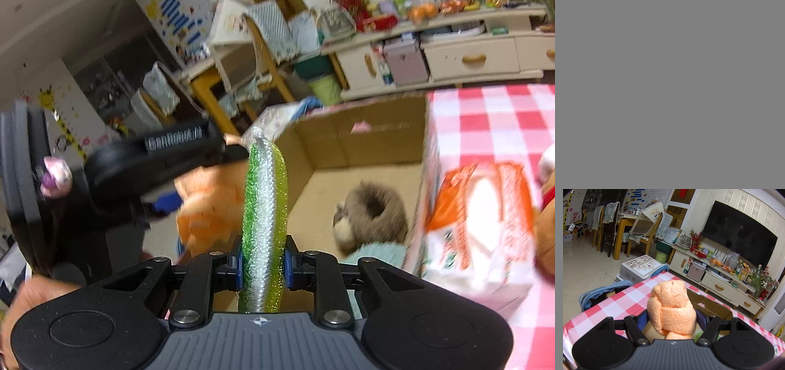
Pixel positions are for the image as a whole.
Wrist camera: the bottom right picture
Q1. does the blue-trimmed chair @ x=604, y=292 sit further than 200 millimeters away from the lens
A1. yes

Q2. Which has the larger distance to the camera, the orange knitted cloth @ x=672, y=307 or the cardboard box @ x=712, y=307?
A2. cardboard box

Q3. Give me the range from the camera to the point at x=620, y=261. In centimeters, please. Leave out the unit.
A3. 144.0

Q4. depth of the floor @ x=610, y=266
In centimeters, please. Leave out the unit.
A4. 122.9

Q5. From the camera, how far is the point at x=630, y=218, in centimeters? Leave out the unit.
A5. 112.5

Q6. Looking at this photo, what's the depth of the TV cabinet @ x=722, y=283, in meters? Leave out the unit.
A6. 1.312

